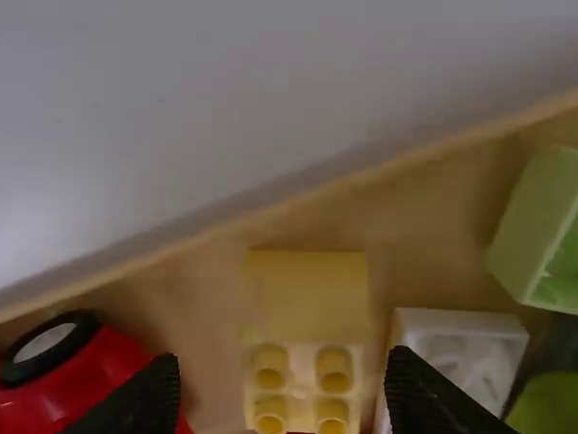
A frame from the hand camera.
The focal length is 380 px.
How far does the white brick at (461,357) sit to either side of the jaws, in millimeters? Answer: right by 50 millimeters
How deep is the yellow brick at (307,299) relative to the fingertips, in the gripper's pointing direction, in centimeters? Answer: 1.2 centimeters
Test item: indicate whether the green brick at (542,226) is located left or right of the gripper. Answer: right
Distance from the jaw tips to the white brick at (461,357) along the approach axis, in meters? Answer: 0.009 meters
